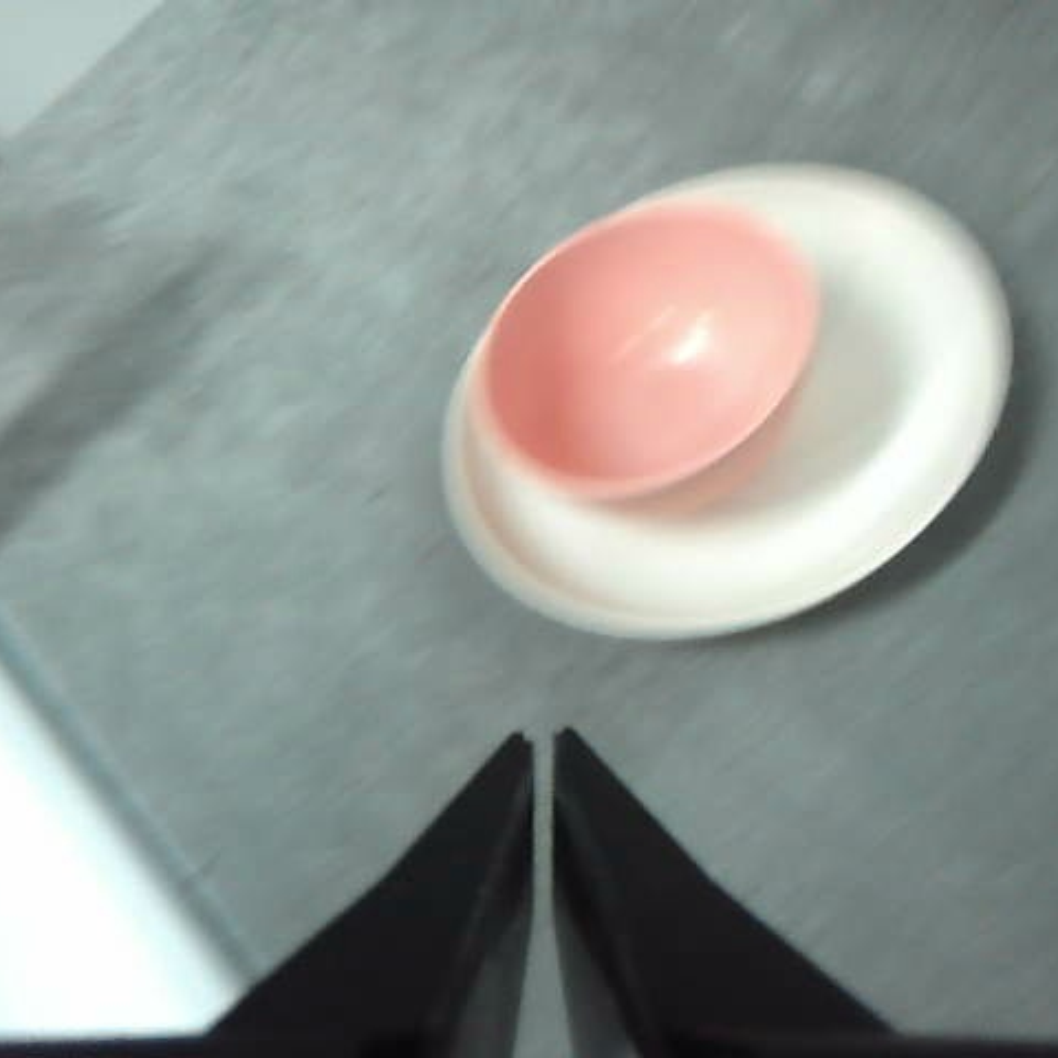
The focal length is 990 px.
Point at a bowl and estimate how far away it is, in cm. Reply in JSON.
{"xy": [655, 336], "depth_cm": 39.8}
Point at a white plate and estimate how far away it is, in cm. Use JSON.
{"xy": [880, 435], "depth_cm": 35.0}
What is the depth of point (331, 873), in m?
0.346
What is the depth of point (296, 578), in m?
0.419
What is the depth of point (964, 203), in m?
0.400
